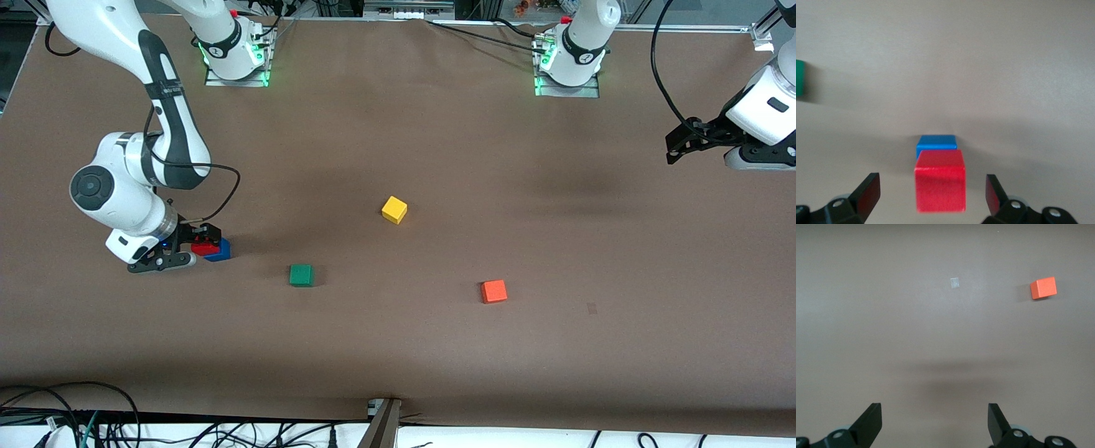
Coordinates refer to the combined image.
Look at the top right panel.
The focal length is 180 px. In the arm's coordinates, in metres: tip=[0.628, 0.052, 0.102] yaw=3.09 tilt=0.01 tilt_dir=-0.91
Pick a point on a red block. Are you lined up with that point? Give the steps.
Red block: pixel (940, 187)
Spot straight below the gripper: (935, 174)
Gap right in the image ~ 0.005 m
Gap up in the image ~ -0.013 m
Image right, in the arm's axes = (cos(yaw), sin(yaw)) = (cos(3.09), sin(3.09)) = (-0.999, 0.052)
Image up, in the arm's axes = (-sin(yaw), cos(yaw)) = (-0.052, -0.999)
Move = gap right * image right + gap up * image up = 0.005 * (-0.999, 0.052) + (-0.013) * (-0.052, -0.999) = (-0.004, 0.013) m
Target = tip + move = (0.628, 0.052) + (-0.004, 0.013) = (0.624, 0.065) m
Length of the move = sqrt((-0.004)**2 + 0.013**2) = 0.014 m
Lined up (within 0.02 m)? 0.014 < 0.02, so yes
